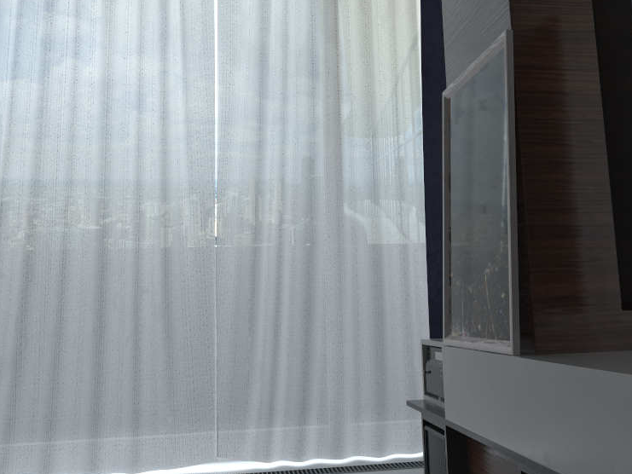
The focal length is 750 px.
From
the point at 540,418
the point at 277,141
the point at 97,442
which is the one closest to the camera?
the point at 540,418

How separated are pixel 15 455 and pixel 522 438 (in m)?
2.19

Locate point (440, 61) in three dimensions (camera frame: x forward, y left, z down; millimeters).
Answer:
(3358, -568, -798)

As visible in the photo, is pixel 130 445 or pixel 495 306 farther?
pixel 130 445

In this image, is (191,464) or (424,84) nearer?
(191,464)

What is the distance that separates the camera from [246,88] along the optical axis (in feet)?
10.8

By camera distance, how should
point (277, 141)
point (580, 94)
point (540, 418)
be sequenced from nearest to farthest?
point (540, 418)
point (580, 94)
point (277, 141)

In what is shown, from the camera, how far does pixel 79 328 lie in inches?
123

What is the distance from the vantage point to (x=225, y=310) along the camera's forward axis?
3.16m

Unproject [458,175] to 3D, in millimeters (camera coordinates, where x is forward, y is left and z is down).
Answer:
(1968, -376, -163)

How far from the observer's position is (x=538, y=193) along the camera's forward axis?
159 cm

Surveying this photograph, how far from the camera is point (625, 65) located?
1431mm

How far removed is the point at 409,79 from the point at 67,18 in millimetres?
1515

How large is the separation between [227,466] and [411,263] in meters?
1.12

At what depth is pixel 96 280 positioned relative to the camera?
3077 millimetres

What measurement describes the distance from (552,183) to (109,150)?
6.74ft

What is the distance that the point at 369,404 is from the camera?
3187 millimetres

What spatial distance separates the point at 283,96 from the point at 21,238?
1.21 metres

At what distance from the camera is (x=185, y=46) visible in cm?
321

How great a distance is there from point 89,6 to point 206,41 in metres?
0.53

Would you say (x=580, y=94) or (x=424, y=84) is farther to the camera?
(x=424, y=84)

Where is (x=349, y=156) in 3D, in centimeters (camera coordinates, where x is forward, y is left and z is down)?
(332, -15, -36)

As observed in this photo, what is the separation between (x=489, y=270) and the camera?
67.7 inches
